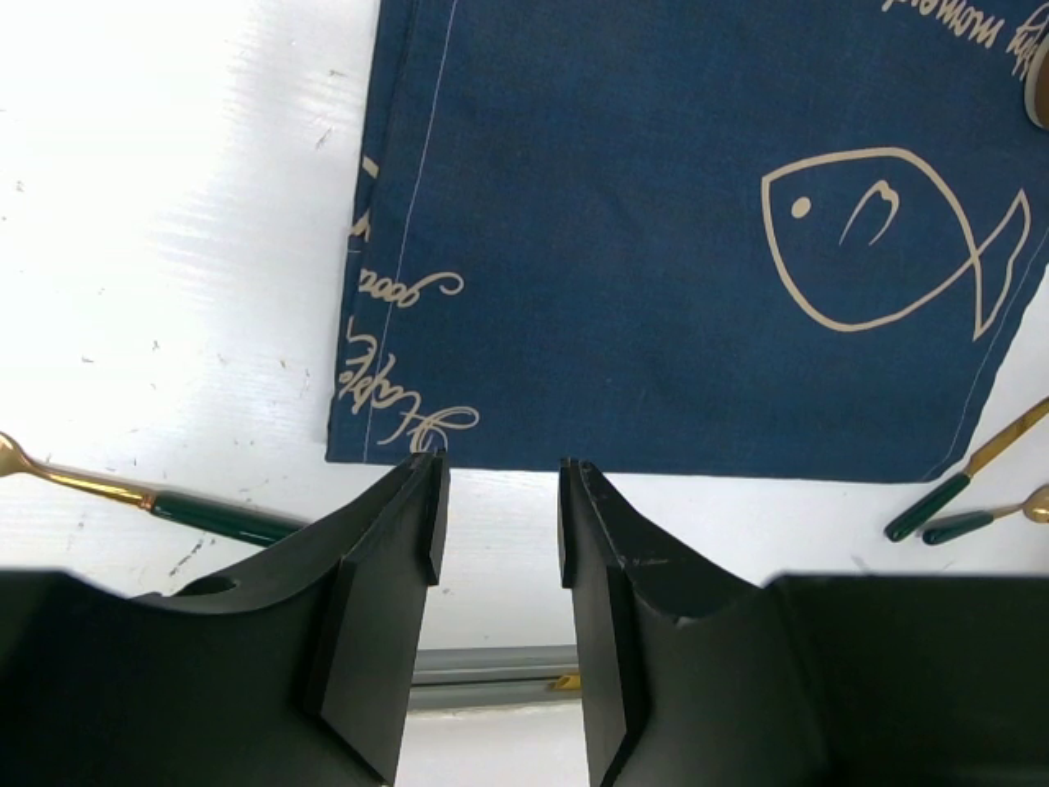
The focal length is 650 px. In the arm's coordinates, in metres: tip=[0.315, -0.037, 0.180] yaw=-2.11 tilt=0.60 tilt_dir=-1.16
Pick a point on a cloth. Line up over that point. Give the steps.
Cloth: pixel (700, 236)
Going straight down, the gripper lands at: (379, 303)
Gap right in the picture: about 0.170 m
Gap up in the picture: about 0.020 m
Picture right, in the arm's axes = (cos(yaw), sin(yaw)) = (cos(-2.11), sin(-2.11)) = (-0.513, -0.858)
Picture up, in the arm's axes = (-sin(yaw), cos(yaw)) = (0.858, -0.513)
Move = gap right * picture right + gap up * picture up = 0.170 * (-0.513, -0.858) + 0.020 * (0.858, -0.513) = (-0.070, -0.156) m
Goal = tip + move = (0.315, -0.037) + (-0.070, -0.156) = (0.245, -0.193) m
Distance to move = sqrt((-0.070)^2 + (-0.156)^2) = 0.171 m
Lined up before the move (within 0.02 m)? 0.171 >= 0.02, so no
